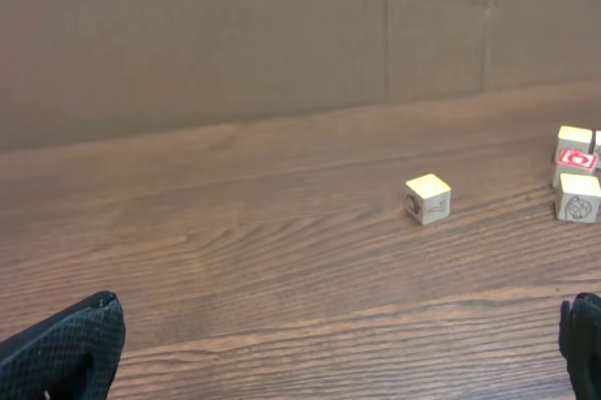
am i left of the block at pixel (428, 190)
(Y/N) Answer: Y
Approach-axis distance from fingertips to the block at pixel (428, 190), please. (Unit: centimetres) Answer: 25.6 cm
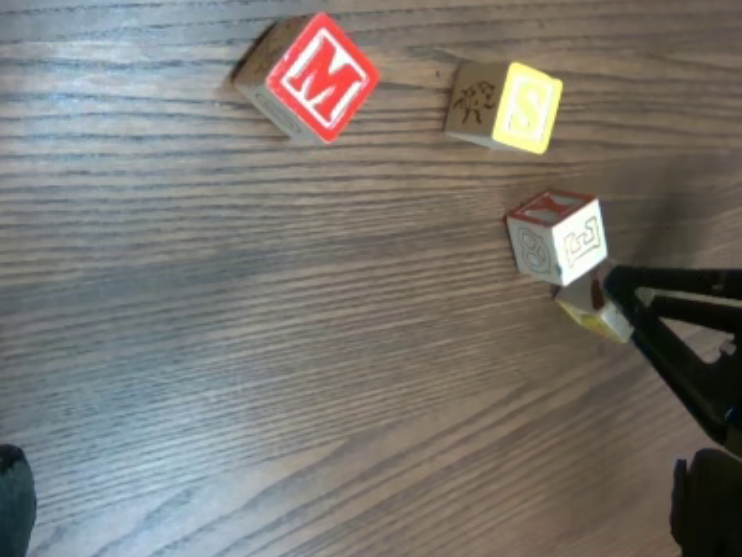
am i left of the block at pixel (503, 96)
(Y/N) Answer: Y
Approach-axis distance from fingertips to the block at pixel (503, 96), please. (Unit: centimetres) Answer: 16.5 cm
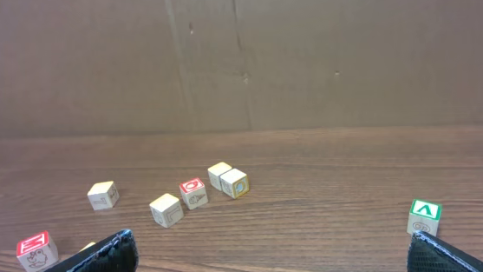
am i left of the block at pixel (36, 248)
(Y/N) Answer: N
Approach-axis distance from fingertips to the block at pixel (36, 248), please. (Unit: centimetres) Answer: 17.3 cm
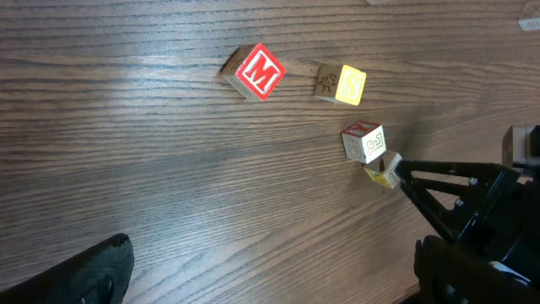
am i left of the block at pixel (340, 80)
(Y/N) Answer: Y
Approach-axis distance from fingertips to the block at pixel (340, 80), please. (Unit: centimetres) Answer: 16.5 cm
